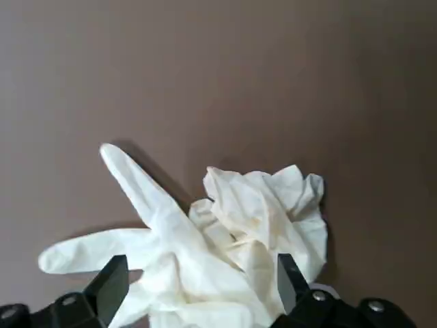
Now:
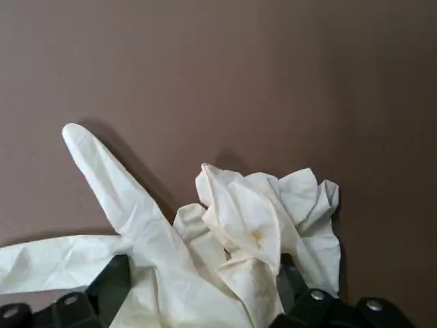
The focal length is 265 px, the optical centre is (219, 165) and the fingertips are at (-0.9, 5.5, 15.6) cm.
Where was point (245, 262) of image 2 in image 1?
[247, 243]
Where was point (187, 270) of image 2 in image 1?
[201, 252]
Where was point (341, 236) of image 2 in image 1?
[328, 219]
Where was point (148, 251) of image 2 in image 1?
[171, 239]
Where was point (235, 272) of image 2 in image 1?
[240, 252]
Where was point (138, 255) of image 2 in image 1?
[163, 242]
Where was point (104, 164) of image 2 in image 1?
[134, 173]
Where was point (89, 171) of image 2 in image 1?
[122, 179]
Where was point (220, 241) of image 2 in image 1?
[226, 227]
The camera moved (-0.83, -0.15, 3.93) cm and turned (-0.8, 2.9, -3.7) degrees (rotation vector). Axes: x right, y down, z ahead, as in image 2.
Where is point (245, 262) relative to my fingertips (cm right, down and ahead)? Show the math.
Same point in image 1: (247, 243)
Lens distortion: small
Corrected for the turn = (247, 243) rotated by (0.8, -2.9, 3.7) degrees = (228, 240)
Parallax in y = 240 - 262 = -22 px
Pixels from centre = 240 - 165 = 75 px
Depth = (focal length × move down - pixels from centre × move ahead) / parallax = (265 × (-0.15) - 75 × 3.93) / (-22) = (-39.75 - 294.75) / (-22) = -334.5 / (-22) = 15.2 cm
Right of the camera = (x - centre x) × depth / focal length = (245 - 219) × 15.2 / 265 = 1.5 cm
Down from the camera = (y - centre y) × depth / focal length = (262 - 165) × 15.2 / 265 = 5.6 cm
From the fingertips = (right, down, depth) - fingertips = (1.5, 5.6, 15.2) - (-0.9, 5.5, 15.6) = (2.4, 0.1, -0.4) cm
Between the fingers? maybe
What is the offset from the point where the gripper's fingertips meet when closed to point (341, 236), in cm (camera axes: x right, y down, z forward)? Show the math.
Same point in image 1: (328, 219)
Lens distortion: small
Corrected for the turn = (328, 219) rotated by (0.8, -2.9, 3.7) degrees = (309, 221)
Parallax in x = 309 - 341 = -32 px
Pixels from centre = 309 - 219 = 90 px
Depth = (focal length × move right - pixels from centre × move ahead) / parallax = (265 × (-0.83) - 90 × 3.93) / (-32) = (-219.95 - 353.7) / (-32) = -573.65 / (-32) = 17.9 cm
Right of the camera = (x - centre x) × depth / focal length = (341 - 219) × 17.9 / 265 = 8.2 cm
Down from the camera = (y - centre y) × depth / focal length = (236 - 165) × 17.9 / 265 = 4.8 cm
From the fingertips = (right, down, depth) - fingertips = (8.2, 4.8, 17.9) - (-0.9, 5.5, 15.6) = (9.1, -0.7, 2.3) cm
Between the fingers? no
